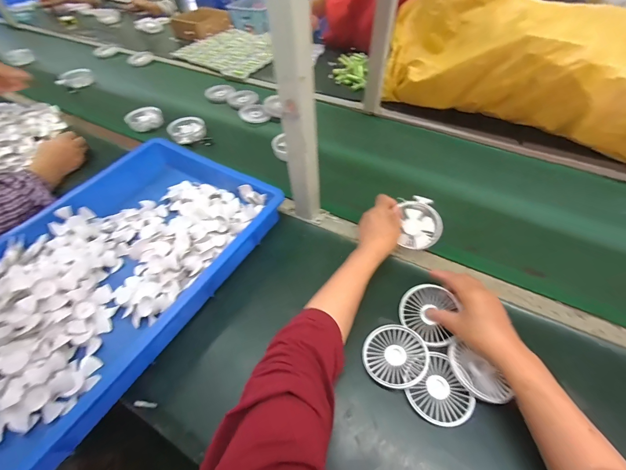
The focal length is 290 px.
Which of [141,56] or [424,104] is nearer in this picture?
[424,104]

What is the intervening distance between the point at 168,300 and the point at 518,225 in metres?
0.660

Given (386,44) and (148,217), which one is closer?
(148,217)

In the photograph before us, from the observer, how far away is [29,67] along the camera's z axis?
107.6 cm

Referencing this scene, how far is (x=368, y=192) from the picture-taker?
0.656 m

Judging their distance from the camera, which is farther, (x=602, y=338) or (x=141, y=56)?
(x=141, y=56)

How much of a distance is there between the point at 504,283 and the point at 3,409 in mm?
745

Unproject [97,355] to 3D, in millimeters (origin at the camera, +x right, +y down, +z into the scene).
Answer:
(-320, 179, 433)

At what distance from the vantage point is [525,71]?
62.9 cm

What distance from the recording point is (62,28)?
4.372 feet

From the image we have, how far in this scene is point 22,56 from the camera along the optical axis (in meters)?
1.121

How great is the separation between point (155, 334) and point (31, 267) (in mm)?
249

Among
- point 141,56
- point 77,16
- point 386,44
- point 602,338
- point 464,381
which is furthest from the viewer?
point 77,16

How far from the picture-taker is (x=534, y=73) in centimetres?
62.5

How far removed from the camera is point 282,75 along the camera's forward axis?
1.275 feet

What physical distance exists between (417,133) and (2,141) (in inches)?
41.52

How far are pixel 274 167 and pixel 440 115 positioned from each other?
47.7cm

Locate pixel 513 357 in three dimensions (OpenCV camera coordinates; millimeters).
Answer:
(236, 144, 343)

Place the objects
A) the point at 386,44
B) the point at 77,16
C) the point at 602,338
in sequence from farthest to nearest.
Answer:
1. the point at 77,16
2. the point at 386,44
3. the point at 602,338

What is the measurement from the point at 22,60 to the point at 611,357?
1878 millimetres

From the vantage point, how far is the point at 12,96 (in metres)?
0.922

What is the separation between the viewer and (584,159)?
663mm

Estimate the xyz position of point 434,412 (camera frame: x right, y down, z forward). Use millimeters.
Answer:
(157, 229, 378)
